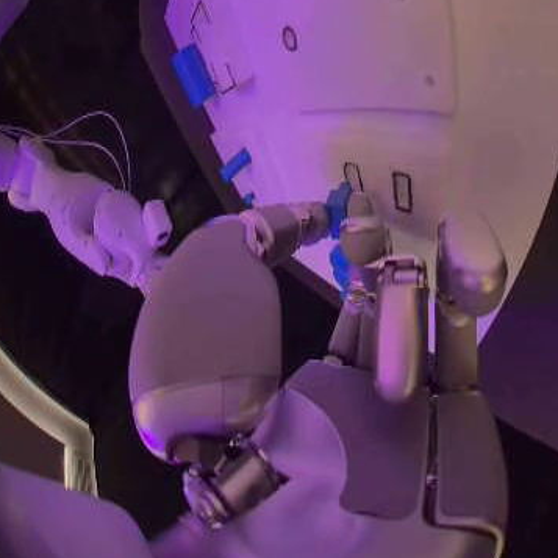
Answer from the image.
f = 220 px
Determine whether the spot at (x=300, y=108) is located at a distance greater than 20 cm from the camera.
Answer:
Nope
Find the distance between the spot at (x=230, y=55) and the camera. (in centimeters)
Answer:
The camera is 12 cm from the spot at (x=230, y=55).
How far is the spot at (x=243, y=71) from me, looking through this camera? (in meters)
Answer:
I'd say 0.13 m.
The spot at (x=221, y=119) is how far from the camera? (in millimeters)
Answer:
242 mm from the camera.
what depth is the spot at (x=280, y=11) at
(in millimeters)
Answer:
80 mm or so.
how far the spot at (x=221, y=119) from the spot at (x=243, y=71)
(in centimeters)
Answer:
The distance is about 12 cm.
